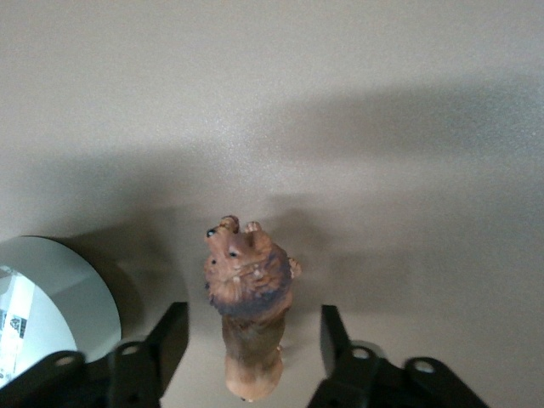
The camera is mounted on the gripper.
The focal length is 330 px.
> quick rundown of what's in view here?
A brown animal figurine with a dark patch on its furry chest is on a plain pale surface, between two black gripper fingers. A white, rounded object with a shiny label is partly cut off at the left edge. Soft shadows fall across the surface behind them.
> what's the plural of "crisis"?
The plural of "crisis" is "crises".
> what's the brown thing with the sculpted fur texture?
It's a small animal figurine with a lion-like ruff of fur.
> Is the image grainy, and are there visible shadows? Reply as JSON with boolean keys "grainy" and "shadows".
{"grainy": true, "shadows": true}
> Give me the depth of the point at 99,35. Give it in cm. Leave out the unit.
18.0
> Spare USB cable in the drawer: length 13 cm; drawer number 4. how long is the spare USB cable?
The spare USB cable is 13 cm long.
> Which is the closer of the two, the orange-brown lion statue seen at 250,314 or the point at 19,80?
orange-brown lion statue seen at 250,314
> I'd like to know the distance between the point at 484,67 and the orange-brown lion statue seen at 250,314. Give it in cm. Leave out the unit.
15.0
